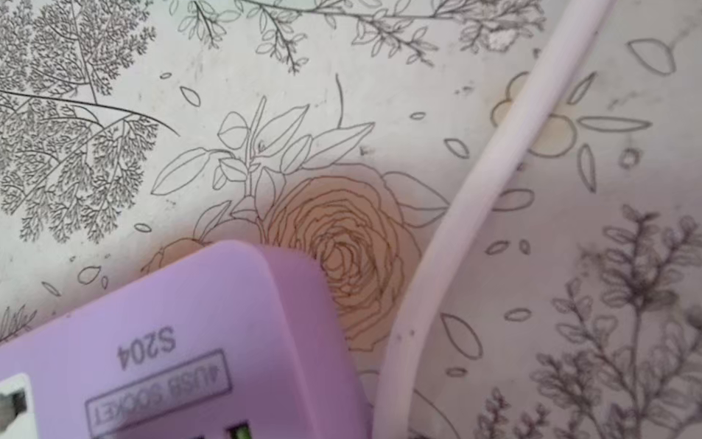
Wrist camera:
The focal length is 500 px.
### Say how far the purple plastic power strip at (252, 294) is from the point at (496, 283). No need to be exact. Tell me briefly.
Close to 2 inches.

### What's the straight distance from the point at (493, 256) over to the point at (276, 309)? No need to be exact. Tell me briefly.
Around 2 inches, point to point.

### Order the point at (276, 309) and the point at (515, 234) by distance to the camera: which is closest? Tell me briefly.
The point at (276, 309), by the look of it.

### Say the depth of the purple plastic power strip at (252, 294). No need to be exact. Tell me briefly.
About 4 inches.

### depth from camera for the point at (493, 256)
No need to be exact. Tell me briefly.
4 inches, roughly.

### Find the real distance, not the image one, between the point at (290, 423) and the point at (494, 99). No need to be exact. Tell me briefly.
It comes to 3 inches.

